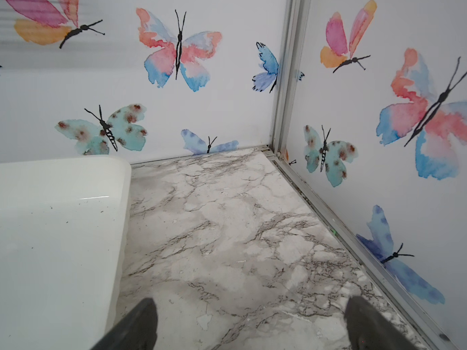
Q1. How much more forward travel do the fingers need to be level with the white tray at (25,177)?
A: 115 millimeters
B: 59 millimeters
C: 30 millimeters
D: 225 millimeters
A1. D

Q2. The white tray at (25,177) sideways from the fingers: how far?
A: right: 316 millimeters
B: left: 316 millimeters
A2. B

